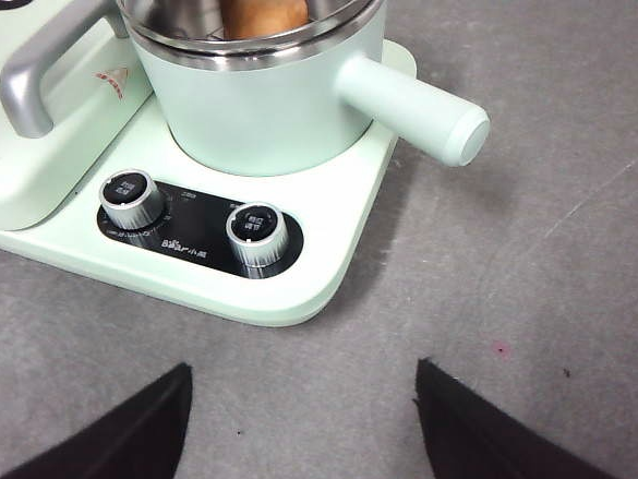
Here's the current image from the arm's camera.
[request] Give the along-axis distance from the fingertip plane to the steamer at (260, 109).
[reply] 18.4 cm
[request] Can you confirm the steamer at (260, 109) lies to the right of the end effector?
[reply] no
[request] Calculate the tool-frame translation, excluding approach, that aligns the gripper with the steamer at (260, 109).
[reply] 2.3 cm left, then 5.1 cm up
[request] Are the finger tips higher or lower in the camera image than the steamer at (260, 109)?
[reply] lower
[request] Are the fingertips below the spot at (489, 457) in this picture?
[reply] no
